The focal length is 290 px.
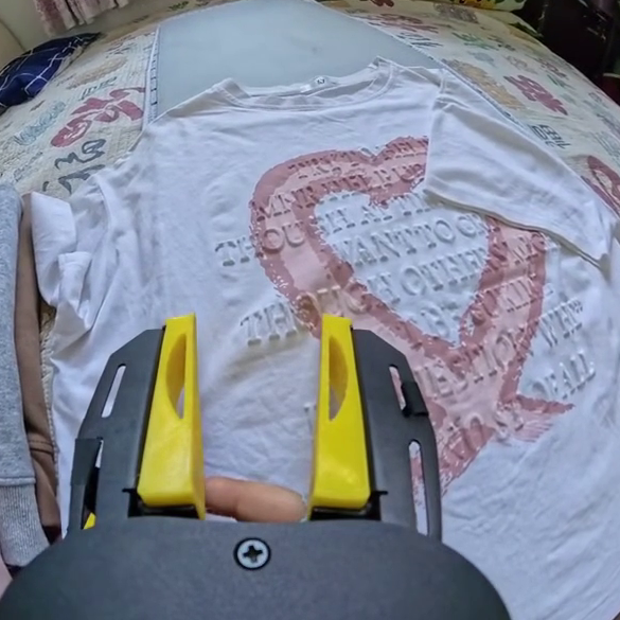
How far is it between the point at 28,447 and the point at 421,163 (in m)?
0.870

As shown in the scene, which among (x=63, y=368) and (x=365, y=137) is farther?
(x=365, y=137)

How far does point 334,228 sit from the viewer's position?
474 mm

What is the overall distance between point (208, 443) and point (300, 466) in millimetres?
120

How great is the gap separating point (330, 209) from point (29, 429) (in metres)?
0.638

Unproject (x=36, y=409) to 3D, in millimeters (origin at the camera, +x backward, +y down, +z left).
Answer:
(-336, 163, 452)

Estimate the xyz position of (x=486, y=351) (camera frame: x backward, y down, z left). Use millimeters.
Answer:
(-390, 54, -257)

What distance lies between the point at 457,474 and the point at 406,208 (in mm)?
419

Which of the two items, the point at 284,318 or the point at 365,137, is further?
the point at 365,137

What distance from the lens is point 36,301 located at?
1.385 feet

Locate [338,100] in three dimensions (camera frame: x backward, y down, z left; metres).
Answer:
(-0.658, -0.532, -0.092)

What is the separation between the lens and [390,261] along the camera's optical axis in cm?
45.0

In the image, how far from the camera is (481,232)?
484 millimetres

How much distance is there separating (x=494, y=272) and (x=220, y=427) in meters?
0.481

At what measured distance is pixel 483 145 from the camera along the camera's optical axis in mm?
596

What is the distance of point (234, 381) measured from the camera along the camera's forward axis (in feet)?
1.201

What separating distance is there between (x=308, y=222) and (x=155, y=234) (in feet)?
0.893

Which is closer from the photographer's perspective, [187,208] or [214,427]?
[214,427]

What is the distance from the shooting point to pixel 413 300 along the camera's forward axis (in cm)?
42.2

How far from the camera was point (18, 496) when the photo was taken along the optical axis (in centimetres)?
22.8

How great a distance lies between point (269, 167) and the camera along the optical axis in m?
0.538
